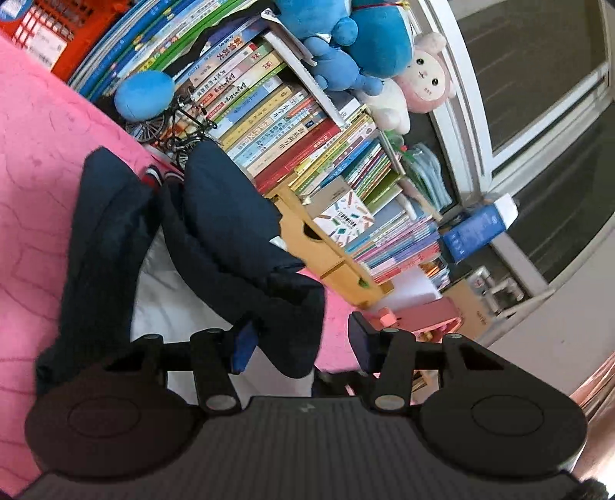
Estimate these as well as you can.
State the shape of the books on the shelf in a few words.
Thin and rectangular
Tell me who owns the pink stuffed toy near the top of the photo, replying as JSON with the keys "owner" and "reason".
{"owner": null, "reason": "The photo doesn't show who owns the pink stuffed toy, so I can't tell."}
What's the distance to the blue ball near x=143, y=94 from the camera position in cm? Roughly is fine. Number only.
25
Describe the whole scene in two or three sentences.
The tilted view shows a pink surface beside rows of colorful books, with blue, white and pink stuffed toys above them. Dark fabric lies in front of the books, and a white-framed window is on the right. The black parts of a gripper fill the bottom of the picture.
